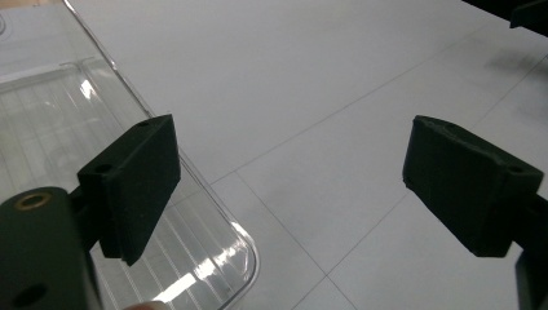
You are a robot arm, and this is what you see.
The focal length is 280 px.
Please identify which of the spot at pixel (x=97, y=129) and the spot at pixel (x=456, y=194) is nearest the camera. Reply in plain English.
The spot at pixel (x=456, y=194) sits closer.

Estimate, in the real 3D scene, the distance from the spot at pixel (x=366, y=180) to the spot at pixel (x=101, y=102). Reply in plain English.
~21.7 centimeters

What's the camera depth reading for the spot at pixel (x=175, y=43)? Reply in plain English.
Approximately 28.8 centimeters.

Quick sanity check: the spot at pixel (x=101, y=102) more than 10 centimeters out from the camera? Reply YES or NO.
YES

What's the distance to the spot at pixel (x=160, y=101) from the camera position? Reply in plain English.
Close to 23.0 centimeters.

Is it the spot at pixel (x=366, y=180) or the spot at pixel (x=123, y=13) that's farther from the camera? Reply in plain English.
The spot at pixel (x=123, y=13) lies farther out.

